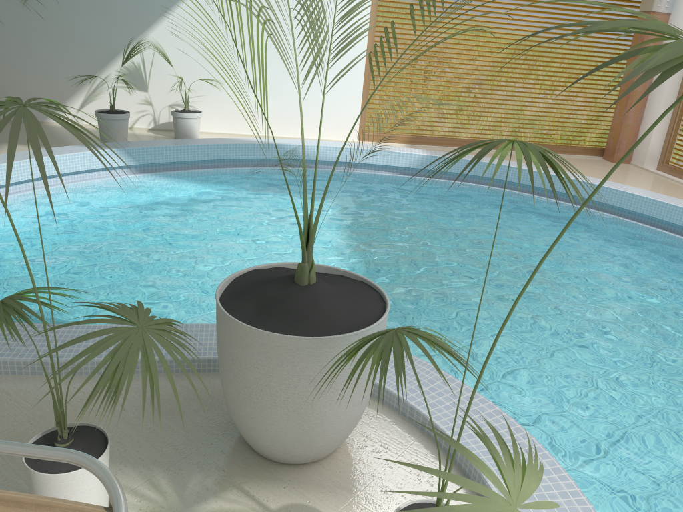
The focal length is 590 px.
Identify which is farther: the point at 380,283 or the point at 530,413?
the point at 380,283

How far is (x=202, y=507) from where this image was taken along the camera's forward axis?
2.08 metres

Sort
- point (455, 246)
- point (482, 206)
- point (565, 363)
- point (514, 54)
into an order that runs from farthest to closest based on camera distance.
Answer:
point (514, 54) → point (482, 206) → point (455, 246) → point (565, 363)

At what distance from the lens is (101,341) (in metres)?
1.51

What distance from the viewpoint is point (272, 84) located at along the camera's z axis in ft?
27.6

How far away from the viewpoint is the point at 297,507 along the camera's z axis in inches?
83.4

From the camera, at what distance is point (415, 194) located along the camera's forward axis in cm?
738

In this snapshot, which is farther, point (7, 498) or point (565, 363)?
point (565, 363)

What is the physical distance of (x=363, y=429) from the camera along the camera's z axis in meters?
2.56

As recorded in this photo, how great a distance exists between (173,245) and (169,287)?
0.86 meters

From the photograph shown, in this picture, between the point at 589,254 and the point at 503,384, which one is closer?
the point at 503,384

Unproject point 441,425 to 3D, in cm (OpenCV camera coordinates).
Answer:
(42, 72, 250)

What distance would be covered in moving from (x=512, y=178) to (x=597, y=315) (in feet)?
12.3

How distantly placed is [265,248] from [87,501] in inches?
137

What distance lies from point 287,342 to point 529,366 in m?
2.23

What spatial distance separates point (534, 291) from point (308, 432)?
3183mm

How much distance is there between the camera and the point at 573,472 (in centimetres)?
281

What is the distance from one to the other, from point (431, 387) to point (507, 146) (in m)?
1.54

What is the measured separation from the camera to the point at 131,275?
442cm

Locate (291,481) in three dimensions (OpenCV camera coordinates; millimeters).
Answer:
(-190, 852, 2231)

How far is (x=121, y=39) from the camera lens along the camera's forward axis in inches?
312

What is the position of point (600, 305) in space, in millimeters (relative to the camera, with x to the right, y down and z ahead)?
(2046, 392, 4669)

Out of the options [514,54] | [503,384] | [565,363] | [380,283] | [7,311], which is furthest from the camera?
[514,54]
